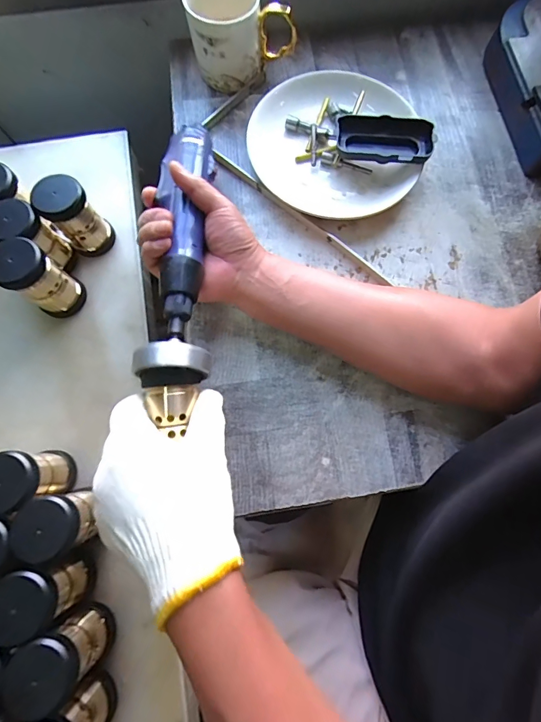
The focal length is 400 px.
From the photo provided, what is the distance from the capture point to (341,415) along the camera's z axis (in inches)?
15.78

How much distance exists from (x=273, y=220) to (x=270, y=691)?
0.403 meters

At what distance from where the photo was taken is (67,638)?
1.036 feet

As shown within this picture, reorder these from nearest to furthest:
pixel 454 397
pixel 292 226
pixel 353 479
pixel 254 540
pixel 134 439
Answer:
pixel 134 439 → pixel 454 397 → pixel 353 479 → pixel 292 226 → pixel 254 540

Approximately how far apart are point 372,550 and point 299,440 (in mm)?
188

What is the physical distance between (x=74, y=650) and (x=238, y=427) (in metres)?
0.194

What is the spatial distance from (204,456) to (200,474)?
1.4cm

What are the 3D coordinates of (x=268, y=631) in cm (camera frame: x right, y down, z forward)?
(0.0, 15.9, 25.5)

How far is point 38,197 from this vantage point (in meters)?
0.370

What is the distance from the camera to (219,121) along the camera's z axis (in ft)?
1.562

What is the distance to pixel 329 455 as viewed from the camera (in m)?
0.394

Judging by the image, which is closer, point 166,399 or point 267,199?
point 166,399

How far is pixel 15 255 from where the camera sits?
13.96 inches

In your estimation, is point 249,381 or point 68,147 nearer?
point 249,381

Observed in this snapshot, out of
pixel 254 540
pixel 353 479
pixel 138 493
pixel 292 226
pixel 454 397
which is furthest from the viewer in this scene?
pixel 254 540

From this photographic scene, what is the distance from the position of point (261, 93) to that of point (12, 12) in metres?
0.305

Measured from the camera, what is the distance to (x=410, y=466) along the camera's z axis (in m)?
0.387

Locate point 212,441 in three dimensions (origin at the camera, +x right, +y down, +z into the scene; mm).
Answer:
(-42, 60, 314)

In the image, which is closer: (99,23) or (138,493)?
(138,493)

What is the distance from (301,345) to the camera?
0.415 meters

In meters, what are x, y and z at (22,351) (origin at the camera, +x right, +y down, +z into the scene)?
(-0.252, -0.012, 0.432)

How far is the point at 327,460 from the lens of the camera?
393 mm

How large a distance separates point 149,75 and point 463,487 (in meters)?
0.645
